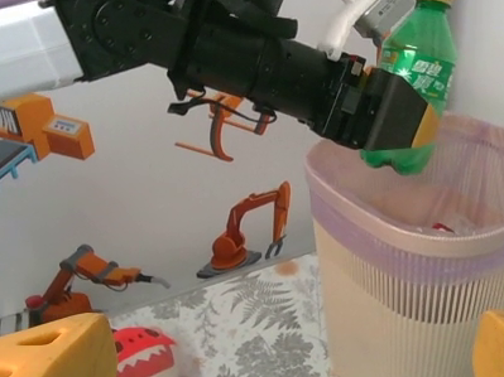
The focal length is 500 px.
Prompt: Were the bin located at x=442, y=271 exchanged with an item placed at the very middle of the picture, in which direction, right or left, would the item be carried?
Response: right

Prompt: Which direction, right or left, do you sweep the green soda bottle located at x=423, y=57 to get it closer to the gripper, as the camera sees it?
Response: left

